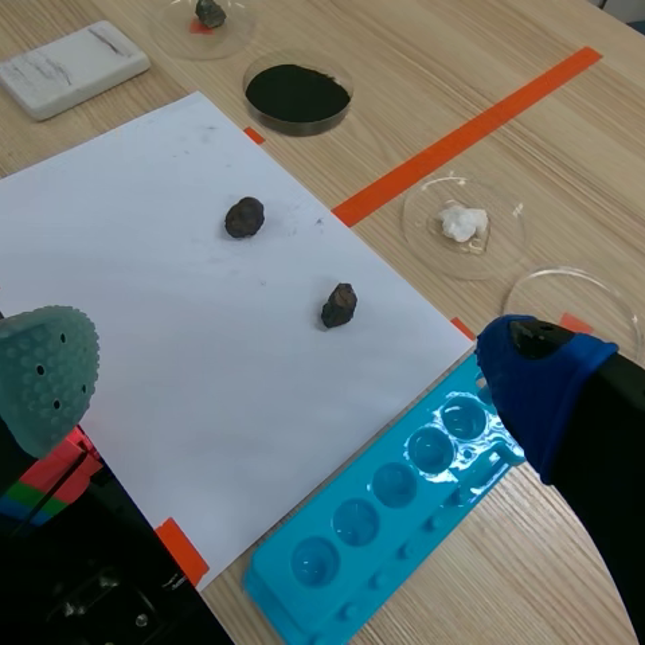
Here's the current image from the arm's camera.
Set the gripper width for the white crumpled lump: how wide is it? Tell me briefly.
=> Around 32 millimeters across.
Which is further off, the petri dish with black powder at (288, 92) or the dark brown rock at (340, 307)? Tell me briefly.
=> The petri dish with black powder.
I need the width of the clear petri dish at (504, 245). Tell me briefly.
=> Close to 90 millimeters.
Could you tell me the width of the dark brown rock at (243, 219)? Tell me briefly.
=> Something like 28 millimeters.
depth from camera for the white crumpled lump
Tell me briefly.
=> Close to 361 millimeters.
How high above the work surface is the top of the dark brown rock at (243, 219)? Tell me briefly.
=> It reaches 20 millimeters.
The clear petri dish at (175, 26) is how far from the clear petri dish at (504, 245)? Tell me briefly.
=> Roughly 340 millimeters.
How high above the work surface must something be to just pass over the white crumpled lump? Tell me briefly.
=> It reaches 16 millimeters.
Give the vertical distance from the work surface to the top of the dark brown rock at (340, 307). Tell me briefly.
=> It reaches 20 millimeters.
